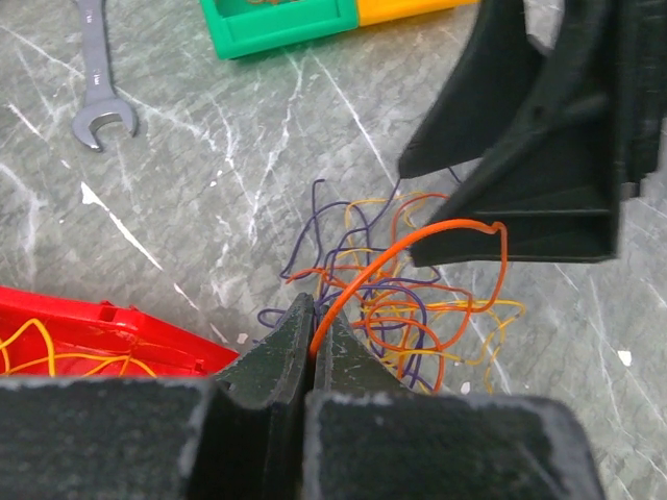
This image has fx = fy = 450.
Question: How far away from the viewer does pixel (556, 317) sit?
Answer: 11.5 inches.

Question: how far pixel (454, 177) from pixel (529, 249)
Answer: 6.6 inches.

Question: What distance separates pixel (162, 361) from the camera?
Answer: 10.6 inches.

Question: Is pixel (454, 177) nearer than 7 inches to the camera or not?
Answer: No.

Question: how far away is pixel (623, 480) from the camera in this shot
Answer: 9.8 inches.

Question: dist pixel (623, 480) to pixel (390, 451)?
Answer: 11.7 inches.

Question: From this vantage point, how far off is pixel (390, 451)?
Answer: 1.2 inches.

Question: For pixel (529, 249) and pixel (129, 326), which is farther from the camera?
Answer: Pixel (129, 326).

